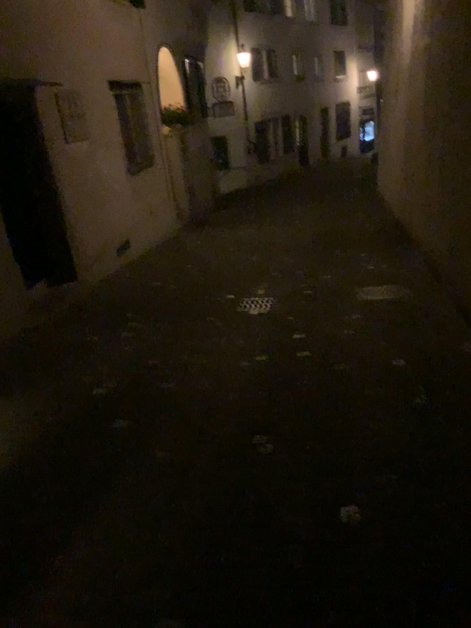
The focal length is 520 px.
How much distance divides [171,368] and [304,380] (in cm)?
103

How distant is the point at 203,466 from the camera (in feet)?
8.56

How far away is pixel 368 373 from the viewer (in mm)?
3385

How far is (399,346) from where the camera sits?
3.78 metres

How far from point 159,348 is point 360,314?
1739mm

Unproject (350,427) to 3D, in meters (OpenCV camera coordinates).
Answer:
(0.62, 0.64, 2.77)

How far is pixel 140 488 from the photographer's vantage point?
2479 millimetres

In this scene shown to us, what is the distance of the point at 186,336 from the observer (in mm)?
4527

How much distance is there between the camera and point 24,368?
4.03 m

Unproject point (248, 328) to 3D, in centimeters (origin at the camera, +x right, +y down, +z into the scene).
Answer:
(12, 19, 455)

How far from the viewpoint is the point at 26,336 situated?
15.9 ft

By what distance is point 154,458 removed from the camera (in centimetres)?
272

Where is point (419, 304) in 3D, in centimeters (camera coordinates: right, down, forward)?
(159, -3, 448)

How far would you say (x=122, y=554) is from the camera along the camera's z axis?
2.06m
